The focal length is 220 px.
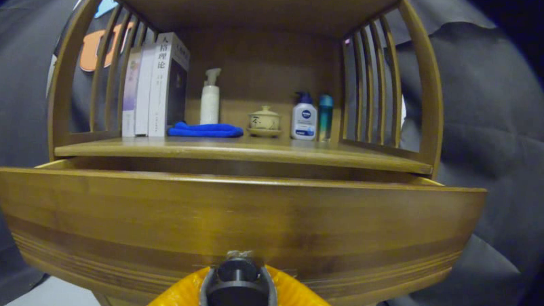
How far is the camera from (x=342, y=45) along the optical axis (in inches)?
21.53

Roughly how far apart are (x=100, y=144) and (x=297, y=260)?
0.279 m

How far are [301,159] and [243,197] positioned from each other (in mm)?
109

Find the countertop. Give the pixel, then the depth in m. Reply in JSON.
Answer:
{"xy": [242, 150], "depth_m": 0.216}

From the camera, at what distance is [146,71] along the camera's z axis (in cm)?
37.1

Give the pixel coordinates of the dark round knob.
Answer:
(236, 279)

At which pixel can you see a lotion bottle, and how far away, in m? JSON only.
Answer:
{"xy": [304, 117], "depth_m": 0.547}

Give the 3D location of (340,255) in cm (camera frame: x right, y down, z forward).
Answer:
(5.3, 8.2, 13.7)

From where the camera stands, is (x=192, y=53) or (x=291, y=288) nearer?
(x=291, y=288)

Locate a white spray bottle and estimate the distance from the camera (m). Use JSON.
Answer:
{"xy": [210, 97], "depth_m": 0.506}

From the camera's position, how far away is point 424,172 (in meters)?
0.254

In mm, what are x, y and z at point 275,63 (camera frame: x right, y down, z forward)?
(19, -286, 559)

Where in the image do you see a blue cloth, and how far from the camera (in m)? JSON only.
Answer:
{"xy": [205, 131], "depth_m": 0.415}

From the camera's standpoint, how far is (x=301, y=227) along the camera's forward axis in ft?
0.428

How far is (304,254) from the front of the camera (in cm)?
13.2

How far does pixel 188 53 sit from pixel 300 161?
496 millimetres

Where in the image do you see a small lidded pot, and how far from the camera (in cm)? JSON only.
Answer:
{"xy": [264, 121], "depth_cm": 49.6}

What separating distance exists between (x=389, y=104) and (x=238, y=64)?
393 millimetres

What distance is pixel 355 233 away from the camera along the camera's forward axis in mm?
137

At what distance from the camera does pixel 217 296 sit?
3.39 inches

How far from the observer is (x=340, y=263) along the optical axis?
138 mm

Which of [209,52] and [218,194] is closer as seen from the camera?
[218,194]

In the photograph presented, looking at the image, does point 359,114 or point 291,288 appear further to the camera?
point 359,114
